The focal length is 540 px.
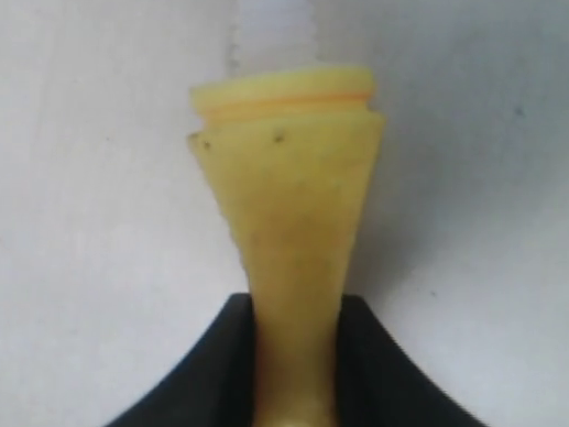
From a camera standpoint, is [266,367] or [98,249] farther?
[98,249]

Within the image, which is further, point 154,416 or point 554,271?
point 554,271

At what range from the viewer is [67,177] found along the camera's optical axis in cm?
14.1

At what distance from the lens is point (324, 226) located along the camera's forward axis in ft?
0.326

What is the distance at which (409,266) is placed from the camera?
0.129 metres

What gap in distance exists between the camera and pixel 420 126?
121 millimetres

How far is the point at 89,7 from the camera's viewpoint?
0.131m

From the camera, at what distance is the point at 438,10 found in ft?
0.380

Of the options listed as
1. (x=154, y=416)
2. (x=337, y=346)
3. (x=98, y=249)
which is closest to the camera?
(x=154, y=416)

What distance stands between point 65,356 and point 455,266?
0.106 meters

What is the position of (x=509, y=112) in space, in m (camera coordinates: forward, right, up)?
(0.117, 0.049, 0.022)

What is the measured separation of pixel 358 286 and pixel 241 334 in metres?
0.043

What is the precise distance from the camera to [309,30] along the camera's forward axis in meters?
0.122

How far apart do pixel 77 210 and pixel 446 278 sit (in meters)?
0.094

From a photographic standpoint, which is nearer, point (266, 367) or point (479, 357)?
point (266, 367)

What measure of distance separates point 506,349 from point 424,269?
0.027 meters

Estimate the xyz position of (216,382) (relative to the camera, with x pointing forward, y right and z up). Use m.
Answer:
(0.082, -0.010, -0.025)

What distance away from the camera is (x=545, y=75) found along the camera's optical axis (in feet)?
0.375

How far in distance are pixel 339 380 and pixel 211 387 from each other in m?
0.028

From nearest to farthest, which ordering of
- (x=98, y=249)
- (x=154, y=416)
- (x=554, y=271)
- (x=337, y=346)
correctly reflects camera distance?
1. (x=154, y=416)
2. (x=337, y=346)
3. (x=554, y=271)
4. (x=98, y=249)

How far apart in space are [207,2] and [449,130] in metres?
0.063

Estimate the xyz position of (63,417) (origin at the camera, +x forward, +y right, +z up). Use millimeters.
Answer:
(155, -61, -56)

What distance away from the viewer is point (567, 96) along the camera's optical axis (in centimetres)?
11.4
